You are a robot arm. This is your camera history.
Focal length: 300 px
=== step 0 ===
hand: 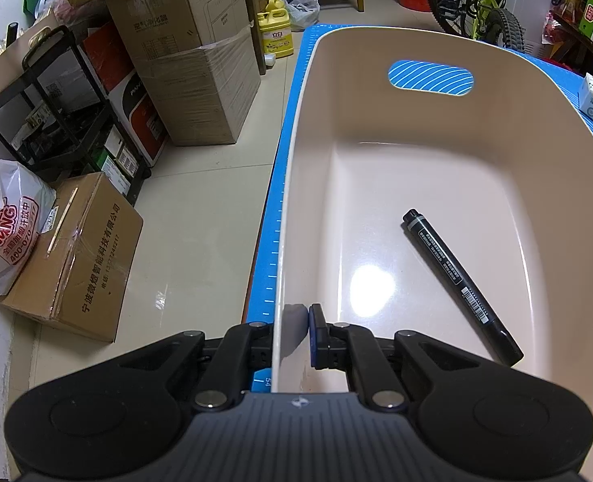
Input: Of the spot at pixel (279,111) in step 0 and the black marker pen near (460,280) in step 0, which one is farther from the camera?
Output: the spot at pixel (279,111) in step 0
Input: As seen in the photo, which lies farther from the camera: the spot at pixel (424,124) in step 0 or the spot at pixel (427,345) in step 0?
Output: the spot at pixel (424,124) in step 0
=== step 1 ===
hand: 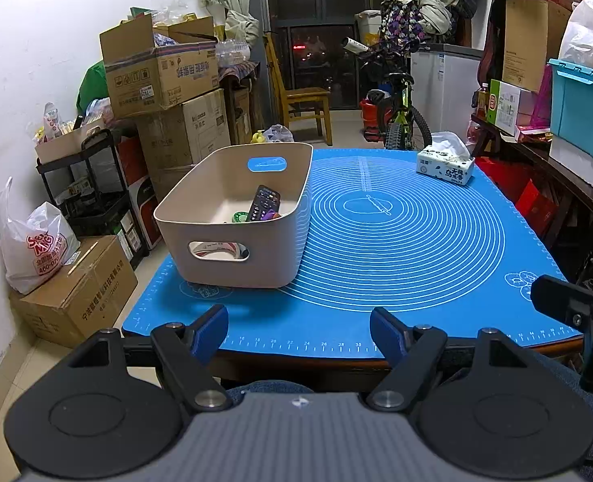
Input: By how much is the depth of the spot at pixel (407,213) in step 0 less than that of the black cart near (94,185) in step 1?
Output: 0.686 metres
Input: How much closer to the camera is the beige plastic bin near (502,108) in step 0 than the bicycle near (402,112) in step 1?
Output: 0.962 metres
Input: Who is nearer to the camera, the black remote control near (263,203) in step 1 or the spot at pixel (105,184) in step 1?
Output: the black remote control near (263,203) in step 1
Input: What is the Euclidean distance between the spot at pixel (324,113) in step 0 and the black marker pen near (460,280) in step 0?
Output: 0.161 metres
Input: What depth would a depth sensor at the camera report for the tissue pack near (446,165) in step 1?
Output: 0.631 metres
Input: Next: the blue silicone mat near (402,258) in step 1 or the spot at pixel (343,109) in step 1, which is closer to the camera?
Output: the blue silicone mat near (402,258) in step 1
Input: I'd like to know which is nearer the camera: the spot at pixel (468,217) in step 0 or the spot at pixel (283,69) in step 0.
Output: the spot at pixel (468,217) in step 0
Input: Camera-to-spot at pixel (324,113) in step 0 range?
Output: 0.212 metres
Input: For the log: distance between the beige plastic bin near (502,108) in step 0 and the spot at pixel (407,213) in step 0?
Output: 0.145 metres
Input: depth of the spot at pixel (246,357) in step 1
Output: 0.328 metres
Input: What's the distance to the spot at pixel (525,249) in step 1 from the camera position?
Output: 0.424 metres
